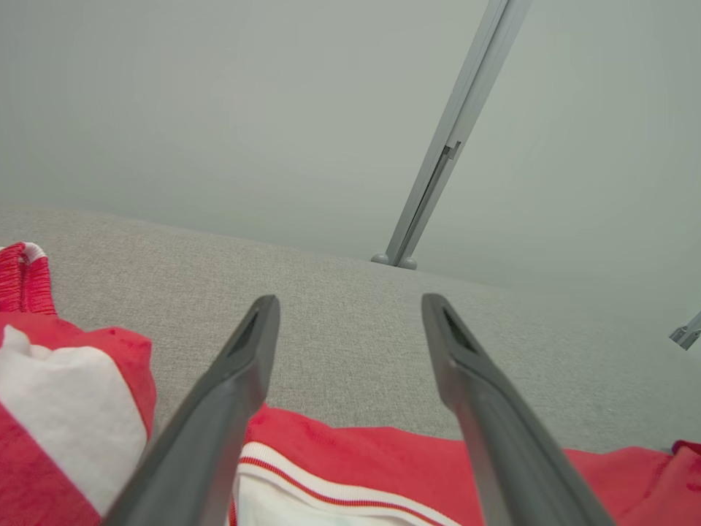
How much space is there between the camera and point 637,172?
0.742m

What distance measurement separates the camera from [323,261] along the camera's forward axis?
1.363 ft

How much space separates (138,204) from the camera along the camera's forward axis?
2.050 feet

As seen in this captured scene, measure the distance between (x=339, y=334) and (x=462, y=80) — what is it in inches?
20.59

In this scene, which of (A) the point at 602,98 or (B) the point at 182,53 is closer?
(B) the point at 182,53

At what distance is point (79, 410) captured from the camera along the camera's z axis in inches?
4.77

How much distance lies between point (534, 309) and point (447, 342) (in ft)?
1.490

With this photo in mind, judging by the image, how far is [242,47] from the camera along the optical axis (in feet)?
1.748

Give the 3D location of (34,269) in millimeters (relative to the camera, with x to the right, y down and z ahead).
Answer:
(-224, 4, 250)

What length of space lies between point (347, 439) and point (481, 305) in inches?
11.28

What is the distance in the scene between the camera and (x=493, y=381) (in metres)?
0.070

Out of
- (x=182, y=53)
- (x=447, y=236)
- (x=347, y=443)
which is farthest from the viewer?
(x=447, y=236)

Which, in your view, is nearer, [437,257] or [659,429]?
[659,429]

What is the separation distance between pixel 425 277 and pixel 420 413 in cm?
24.0

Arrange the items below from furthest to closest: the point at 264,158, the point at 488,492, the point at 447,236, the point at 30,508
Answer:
1. the point at 447,236
2. the point at 264,158
3. the point at 30,508
4. the point at 488,492

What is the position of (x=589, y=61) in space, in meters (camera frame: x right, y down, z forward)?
(0.424, -0.358, 0.619)

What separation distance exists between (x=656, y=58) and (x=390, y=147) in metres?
0.520

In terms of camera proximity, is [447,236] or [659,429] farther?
[447,236]

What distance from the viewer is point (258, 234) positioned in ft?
2.257

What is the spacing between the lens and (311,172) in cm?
64.4

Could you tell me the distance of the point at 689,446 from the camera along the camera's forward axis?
265 millimetres

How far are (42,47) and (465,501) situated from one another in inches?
28.46

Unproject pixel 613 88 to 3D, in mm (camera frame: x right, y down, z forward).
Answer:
(491, -327, 646)
